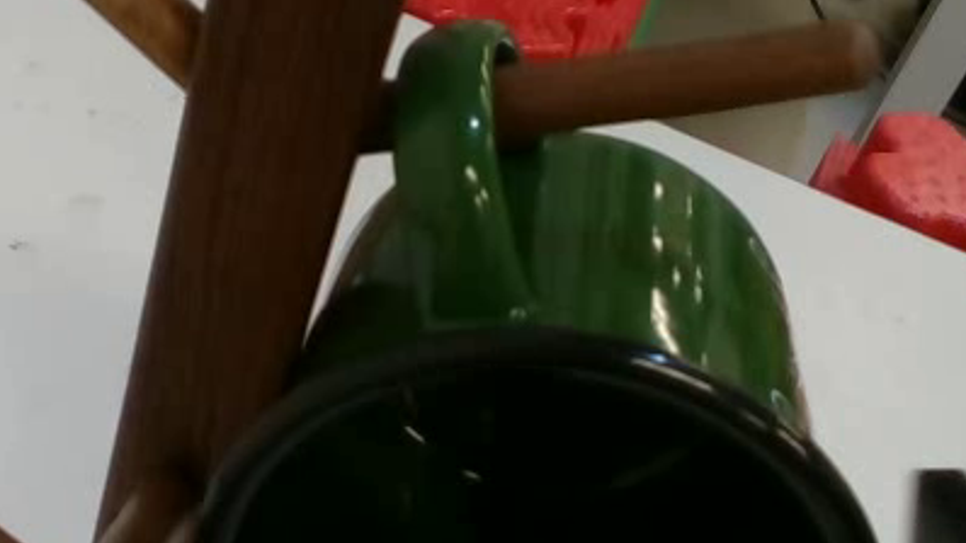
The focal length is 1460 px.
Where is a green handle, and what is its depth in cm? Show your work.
Pixel: (442, 156)
Edges: (397, 179), (501, 171)
Span in the image = √((501 − 397)² + (179 − 171)²) = 104 px
Real span ≈ 1.3 cm
Distance = focal length × real span / span in the image = 1460 × 1.3 / 104 = 18.2 cm
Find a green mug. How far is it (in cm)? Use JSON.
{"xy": [544, 410], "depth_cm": 23.0}
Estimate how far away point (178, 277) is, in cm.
20.5
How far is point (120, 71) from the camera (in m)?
0.651
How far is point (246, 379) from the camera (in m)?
0.215
